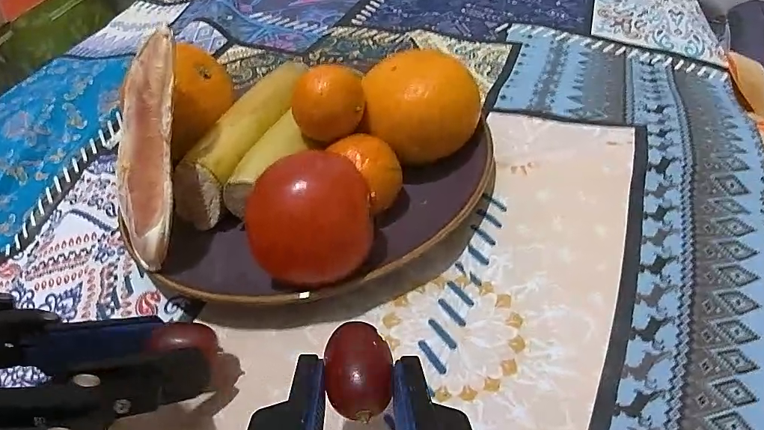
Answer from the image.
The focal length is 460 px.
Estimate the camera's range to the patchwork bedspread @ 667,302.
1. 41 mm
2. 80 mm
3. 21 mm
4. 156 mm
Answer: 4. 156 mm
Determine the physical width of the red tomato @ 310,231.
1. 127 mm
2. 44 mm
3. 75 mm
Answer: 2. 44 mm
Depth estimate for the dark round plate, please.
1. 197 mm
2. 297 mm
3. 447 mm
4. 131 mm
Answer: 1. 197 mm
